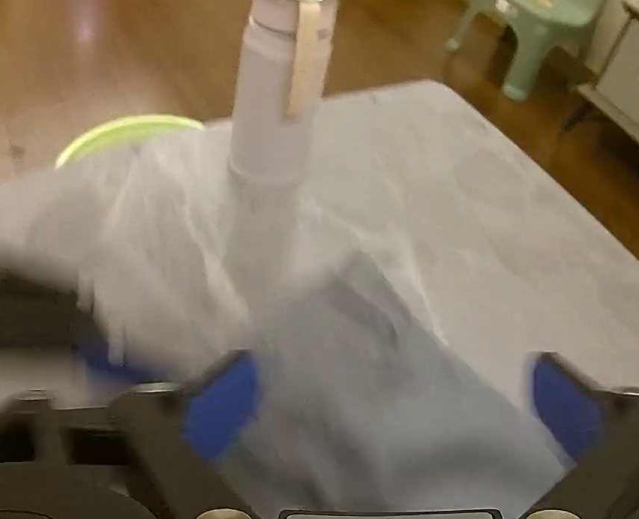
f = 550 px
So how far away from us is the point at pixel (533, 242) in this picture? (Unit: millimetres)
440 mm
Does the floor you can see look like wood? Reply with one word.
Yes
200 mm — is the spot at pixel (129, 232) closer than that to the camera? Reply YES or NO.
NO
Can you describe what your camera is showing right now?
Blue-padded gripper parts are in the foreground over a grey-blue piece of fabric on a pale marbled tabletop, with a light-coloured bottle, a green rim and a green stool further back on a wooden floor.
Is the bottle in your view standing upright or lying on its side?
Standing upright
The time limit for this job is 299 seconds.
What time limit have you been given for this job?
299 seconds
